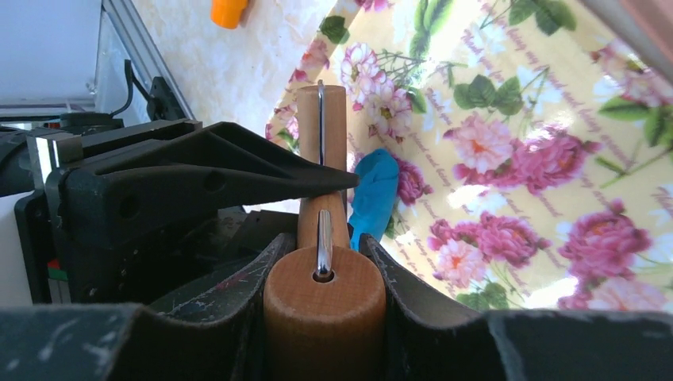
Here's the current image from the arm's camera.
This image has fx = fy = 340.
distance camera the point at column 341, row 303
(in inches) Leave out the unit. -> 3.4
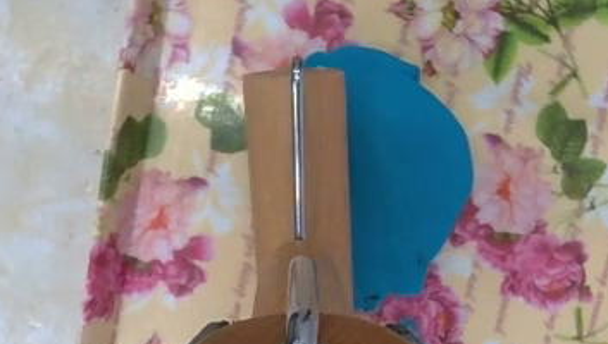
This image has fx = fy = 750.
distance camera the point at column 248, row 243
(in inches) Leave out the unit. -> 10.5
